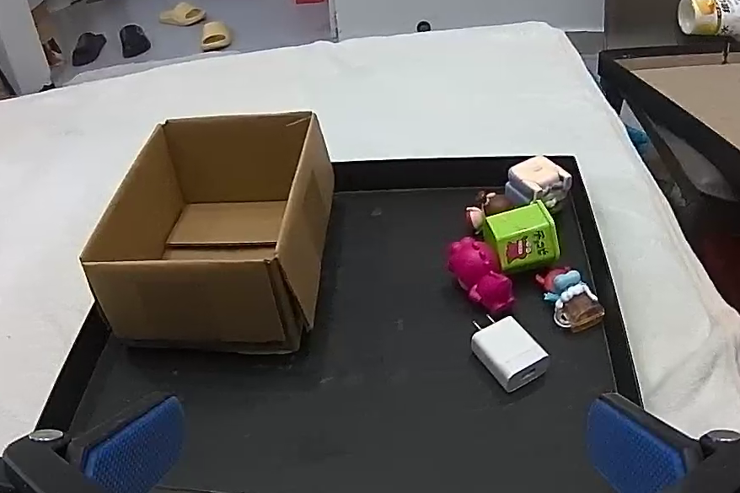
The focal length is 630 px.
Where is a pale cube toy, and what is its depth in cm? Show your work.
Pixel: (539, 178)
Edge pixels: (506, 177), (571, 186)
Size in pixels = sqrt((571 - 506)^2 + (186 - 177)^2) = 66 px
Physical size: about 6.0 cm
Distance from the camera = focal length * physical size / size in pixels = 630 * 6.0 / 66 = 57.3 cm
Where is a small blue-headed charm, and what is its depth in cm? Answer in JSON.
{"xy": [571, 296], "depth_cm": 46.9}
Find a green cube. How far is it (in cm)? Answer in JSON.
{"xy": [524, 237], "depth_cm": 48.9}
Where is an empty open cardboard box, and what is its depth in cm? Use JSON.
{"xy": [214, 241], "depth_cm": 56.5}
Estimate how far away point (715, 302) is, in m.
0.466
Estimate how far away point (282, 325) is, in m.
0.439
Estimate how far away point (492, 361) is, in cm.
43.5
